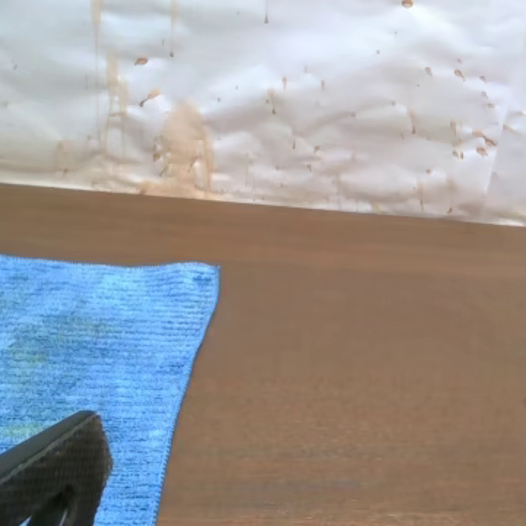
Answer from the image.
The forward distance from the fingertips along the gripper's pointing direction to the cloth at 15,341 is 20 centimeters.
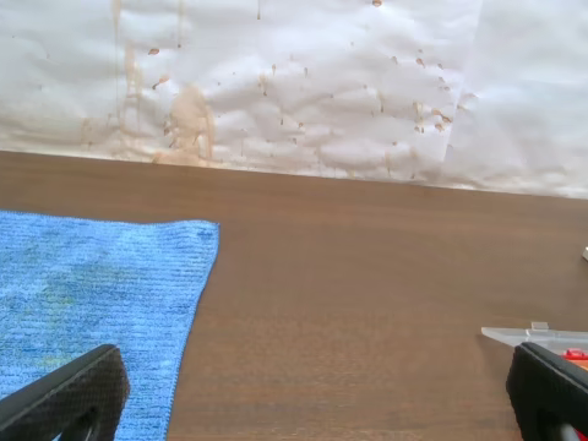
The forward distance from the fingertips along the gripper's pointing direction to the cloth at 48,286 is 20 centimeters.
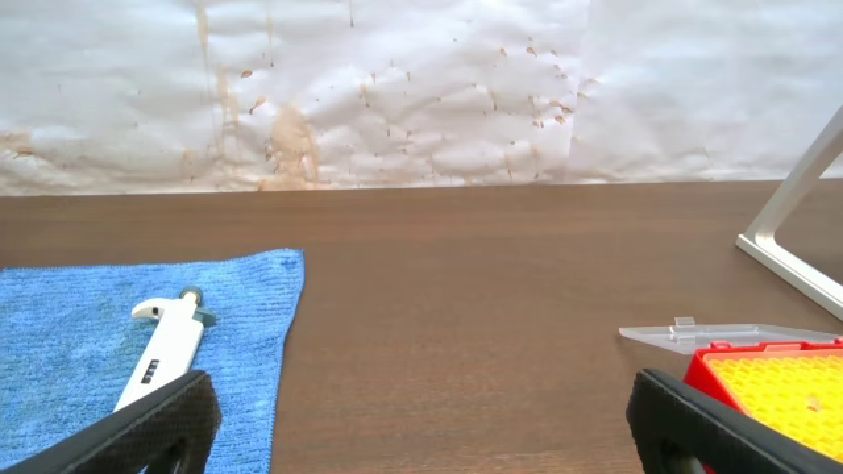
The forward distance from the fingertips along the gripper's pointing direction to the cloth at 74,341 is 18 centimeters.
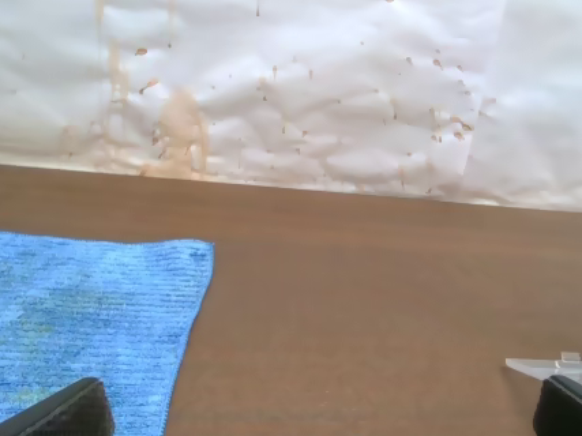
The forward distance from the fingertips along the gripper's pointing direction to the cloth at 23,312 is 20 centimeters.
